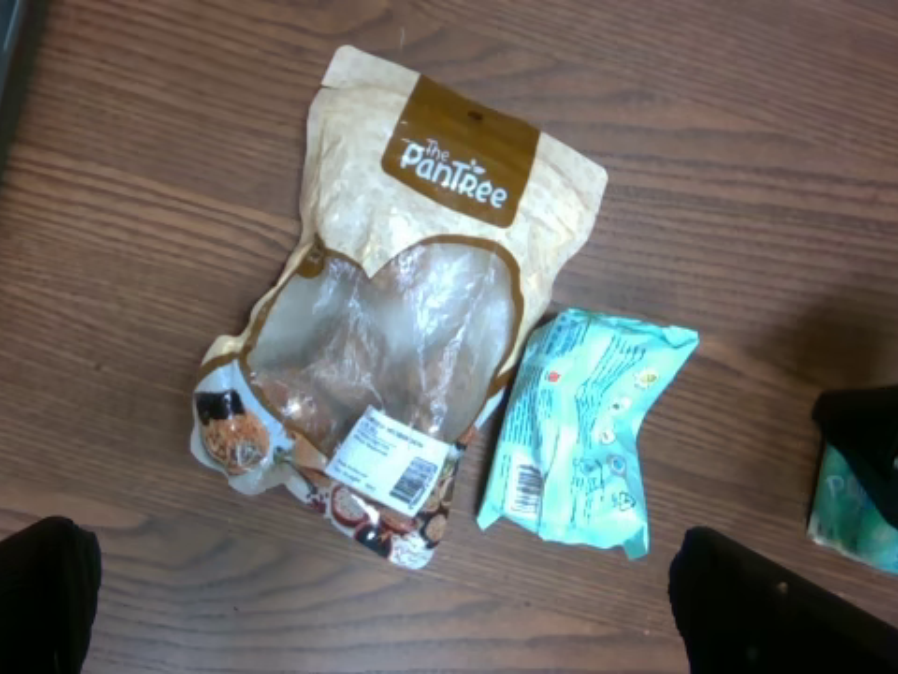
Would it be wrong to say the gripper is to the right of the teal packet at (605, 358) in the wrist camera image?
yes
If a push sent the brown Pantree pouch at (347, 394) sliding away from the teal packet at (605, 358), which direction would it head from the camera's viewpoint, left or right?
left
